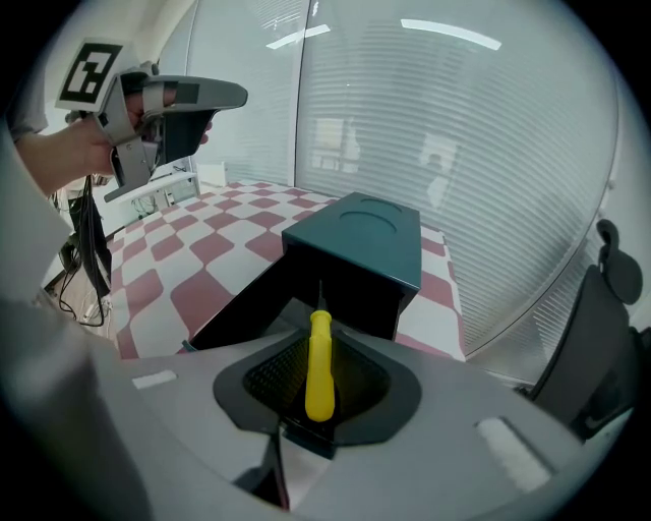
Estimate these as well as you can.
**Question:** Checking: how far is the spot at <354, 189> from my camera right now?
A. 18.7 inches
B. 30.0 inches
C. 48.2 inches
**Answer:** A

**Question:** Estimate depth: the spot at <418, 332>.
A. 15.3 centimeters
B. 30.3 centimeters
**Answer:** A

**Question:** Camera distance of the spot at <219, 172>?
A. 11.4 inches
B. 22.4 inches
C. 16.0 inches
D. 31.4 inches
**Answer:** B

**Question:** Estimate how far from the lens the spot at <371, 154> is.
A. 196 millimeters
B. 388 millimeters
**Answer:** B

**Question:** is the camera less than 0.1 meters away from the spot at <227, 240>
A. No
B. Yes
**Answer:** A

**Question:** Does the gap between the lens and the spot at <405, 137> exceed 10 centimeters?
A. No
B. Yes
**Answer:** B

